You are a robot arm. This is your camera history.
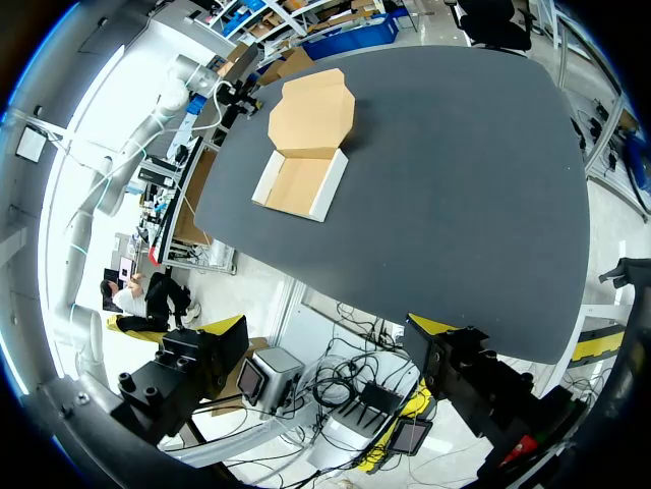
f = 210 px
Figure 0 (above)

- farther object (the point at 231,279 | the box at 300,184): point at 231,279
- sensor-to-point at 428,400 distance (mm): 765
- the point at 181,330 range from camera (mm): 74
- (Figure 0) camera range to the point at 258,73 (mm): 1870
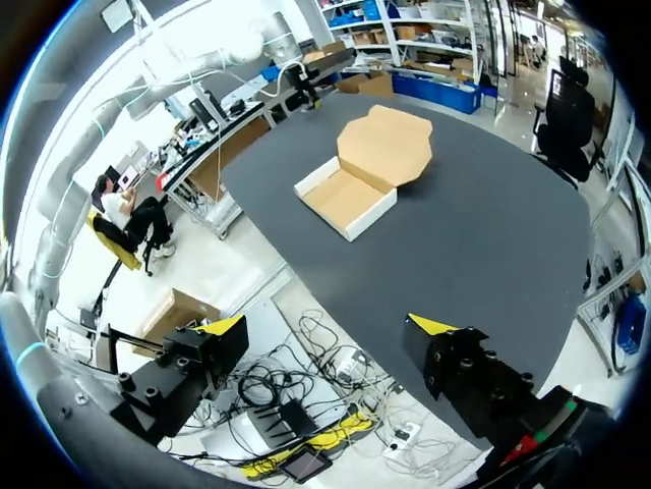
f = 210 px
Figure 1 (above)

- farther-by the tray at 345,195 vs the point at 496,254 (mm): 181
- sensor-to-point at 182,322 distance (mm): 1051
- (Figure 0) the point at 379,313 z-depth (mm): 312
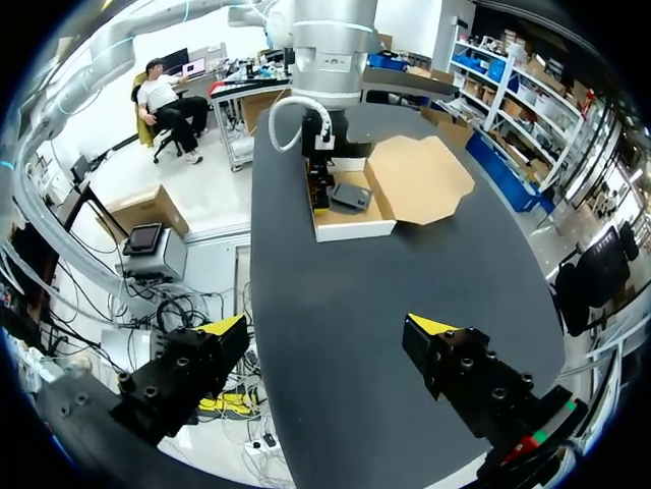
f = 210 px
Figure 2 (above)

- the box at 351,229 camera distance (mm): 368
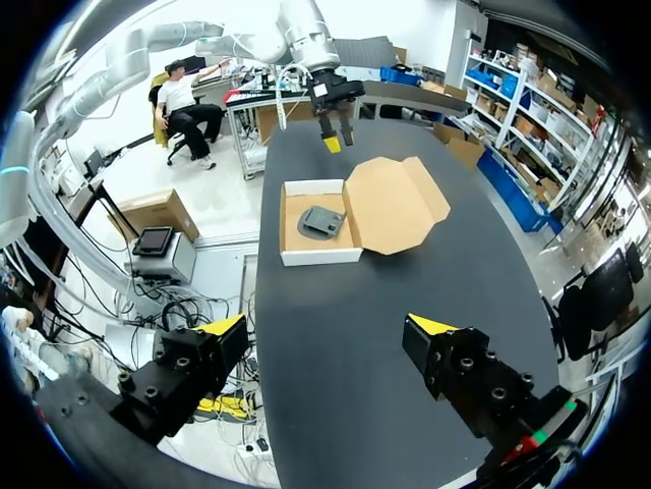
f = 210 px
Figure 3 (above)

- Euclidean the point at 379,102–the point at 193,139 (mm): 1928
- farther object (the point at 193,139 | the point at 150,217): point at 193,139
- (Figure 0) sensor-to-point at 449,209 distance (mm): 285
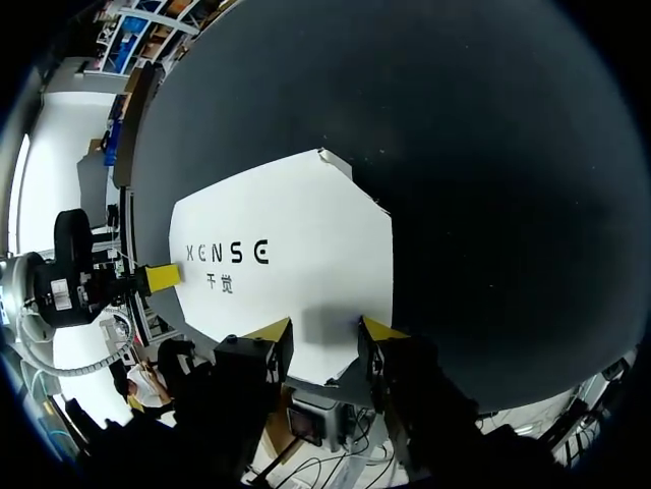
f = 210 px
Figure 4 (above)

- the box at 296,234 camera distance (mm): 121
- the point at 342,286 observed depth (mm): 113
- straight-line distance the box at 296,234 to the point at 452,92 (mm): 143
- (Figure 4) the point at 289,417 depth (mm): 798
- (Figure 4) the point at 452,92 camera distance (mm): 100
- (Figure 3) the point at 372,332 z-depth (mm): 326
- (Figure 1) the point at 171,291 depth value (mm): 998
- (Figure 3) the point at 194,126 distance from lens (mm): 1640
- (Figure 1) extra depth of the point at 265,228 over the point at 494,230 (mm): 186
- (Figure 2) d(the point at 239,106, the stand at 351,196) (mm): 2344
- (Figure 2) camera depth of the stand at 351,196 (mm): 426
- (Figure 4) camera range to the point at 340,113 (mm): 139
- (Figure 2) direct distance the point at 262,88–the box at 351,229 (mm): 1354
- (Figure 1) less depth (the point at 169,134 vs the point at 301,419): point at 301,419
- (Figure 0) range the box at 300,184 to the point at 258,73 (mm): 2511
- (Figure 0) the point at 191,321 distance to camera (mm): 2161
